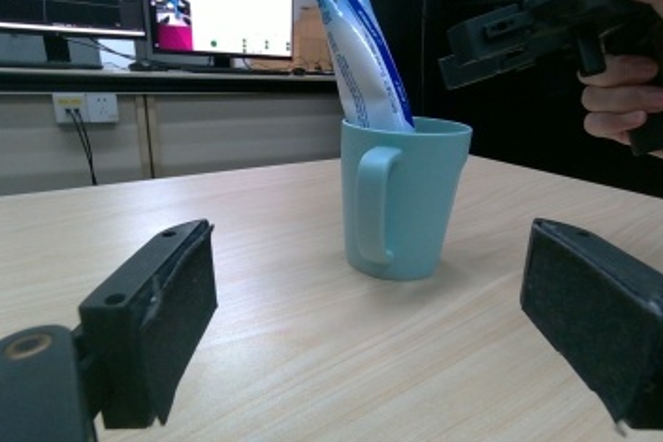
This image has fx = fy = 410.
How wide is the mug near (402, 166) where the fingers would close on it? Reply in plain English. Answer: The width of the mug near (402, 166) is 7 cm.
